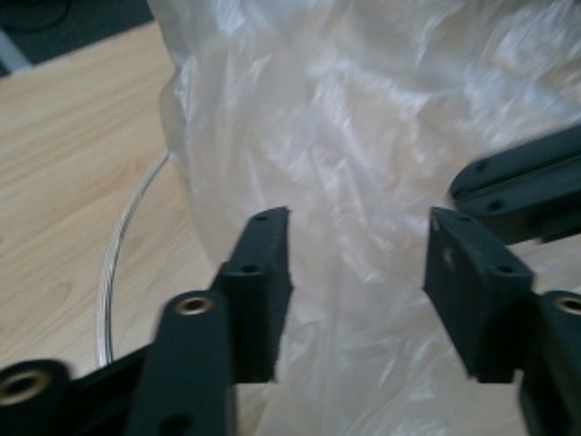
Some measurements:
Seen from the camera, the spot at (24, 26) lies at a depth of 62.4 in.
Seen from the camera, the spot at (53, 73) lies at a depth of 15.4 in.
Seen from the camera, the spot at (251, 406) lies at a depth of 8.8 in.
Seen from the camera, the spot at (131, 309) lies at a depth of 10.1 in.
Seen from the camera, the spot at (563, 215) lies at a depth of 3.9 in.
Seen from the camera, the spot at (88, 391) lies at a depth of 2.5 in.
